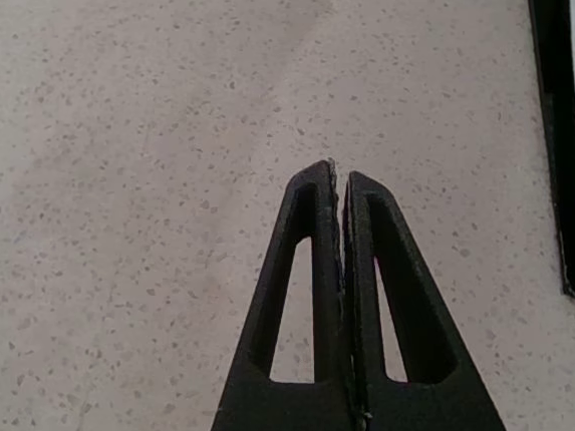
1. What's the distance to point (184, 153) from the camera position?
about 35.1 centimetres
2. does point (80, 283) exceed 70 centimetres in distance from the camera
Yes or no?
no
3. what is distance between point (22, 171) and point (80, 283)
about 7.4 centimetres
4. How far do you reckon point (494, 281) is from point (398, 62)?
about 14.6 centimetres
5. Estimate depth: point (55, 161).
about 34.5 centimetres
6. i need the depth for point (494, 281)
about 32.6 centimetres
